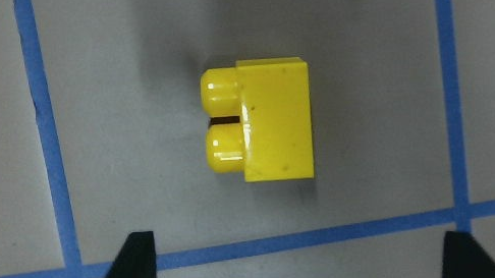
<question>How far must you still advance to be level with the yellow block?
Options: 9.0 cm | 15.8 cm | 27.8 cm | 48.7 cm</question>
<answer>9.0 cm</answer>
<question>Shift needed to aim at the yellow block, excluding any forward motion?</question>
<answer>1.2 cm left, 0.8 cm up</answer>
